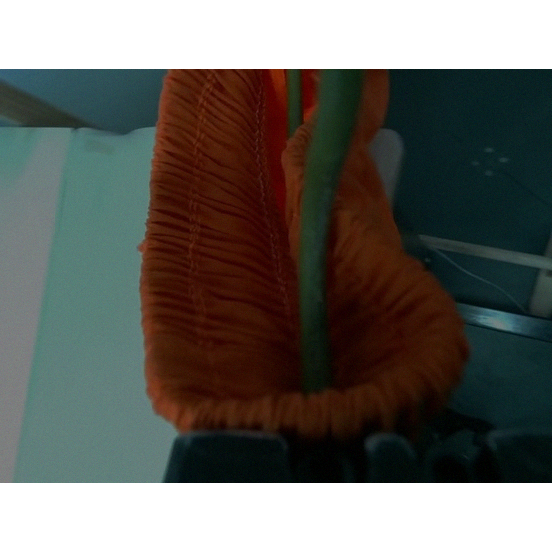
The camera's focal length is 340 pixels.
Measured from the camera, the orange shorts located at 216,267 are 13.6 cm away.
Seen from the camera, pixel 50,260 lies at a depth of 50.5 cm.
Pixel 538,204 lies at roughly 93.0 cm from the camera.
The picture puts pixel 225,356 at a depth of 11.5 cm.
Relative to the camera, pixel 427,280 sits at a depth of 10.9 cm.
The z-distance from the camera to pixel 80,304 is 46.2 cm.
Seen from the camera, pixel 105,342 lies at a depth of 43.1 cm.
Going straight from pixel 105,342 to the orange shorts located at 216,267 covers 36.0 cm.
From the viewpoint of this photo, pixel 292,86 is 17.7 cm away.
